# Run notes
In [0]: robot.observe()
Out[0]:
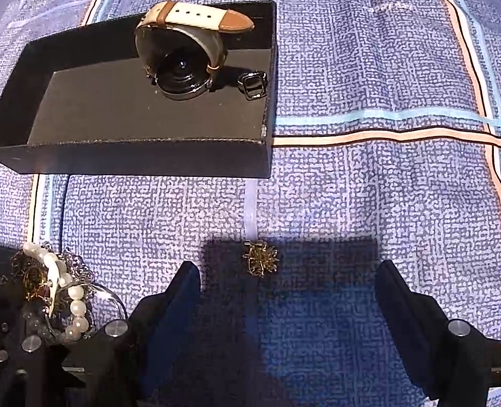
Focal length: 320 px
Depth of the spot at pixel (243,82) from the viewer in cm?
18.6cm
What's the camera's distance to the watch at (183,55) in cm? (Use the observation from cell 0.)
18.6cm
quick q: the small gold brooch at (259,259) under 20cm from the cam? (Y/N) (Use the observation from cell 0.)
Y
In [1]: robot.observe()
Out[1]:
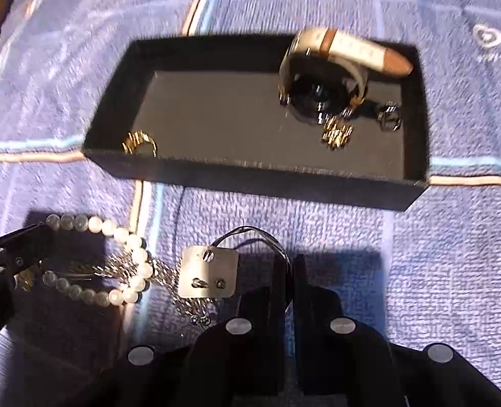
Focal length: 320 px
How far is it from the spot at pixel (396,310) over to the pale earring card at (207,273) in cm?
11.0cm
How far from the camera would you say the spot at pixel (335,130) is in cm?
19.1cm
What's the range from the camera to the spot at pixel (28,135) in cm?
24.6cm
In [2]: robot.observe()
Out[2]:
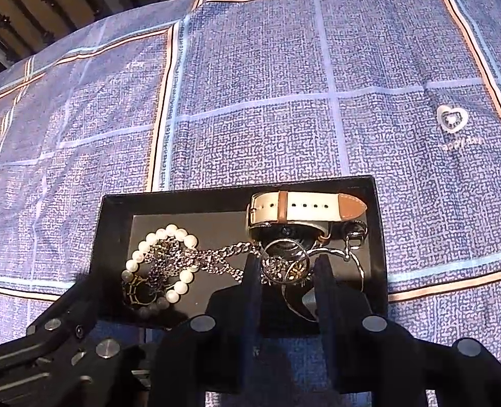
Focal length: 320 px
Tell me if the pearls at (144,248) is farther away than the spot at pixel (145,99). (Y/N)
N
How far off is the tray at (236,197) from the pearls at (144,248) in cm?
9.2cm
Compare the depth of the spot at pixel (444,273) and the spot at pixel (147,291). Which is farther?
the spot at pixel (147,291)
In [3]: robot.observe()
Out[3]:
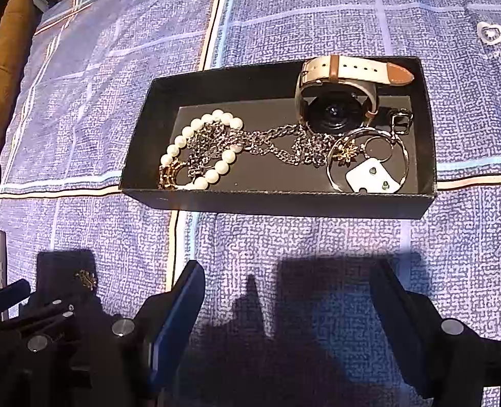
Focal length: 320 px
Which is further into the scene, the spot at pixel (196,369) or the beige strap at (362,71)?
the spot at pixel (196,369)
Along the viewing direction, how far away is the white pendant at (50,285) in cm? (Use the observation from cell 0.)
16.2cm
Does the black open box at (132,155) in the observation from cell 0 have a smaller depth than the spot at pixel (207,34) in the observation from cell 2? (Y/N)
Y
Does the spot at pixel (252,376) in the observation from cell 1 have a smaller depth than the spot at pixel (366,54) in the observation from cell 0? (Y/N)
Y
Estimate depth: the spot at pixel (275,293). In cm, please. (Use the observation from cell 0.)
15.5cm
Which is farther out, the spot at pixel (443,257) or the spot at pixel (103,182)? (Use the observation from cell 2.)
the spot at pixel (103,182)
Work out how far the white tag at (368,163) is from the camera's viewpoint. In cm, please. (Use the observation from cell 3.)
19.4cm
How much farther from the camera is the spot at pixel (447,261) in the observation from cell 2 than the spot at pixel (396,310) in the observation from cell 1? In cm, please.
2.7cm
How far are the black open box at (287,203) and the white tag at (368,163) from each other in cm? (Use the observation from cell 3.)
6.2cm
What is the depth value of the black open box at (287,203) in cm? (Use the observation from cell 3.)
18.4cm
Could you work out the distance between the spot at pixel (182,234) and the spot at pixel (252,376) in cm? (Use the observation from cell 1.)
13.1cm
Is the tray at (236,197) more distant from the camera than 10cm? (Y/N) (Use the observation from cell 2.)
Y
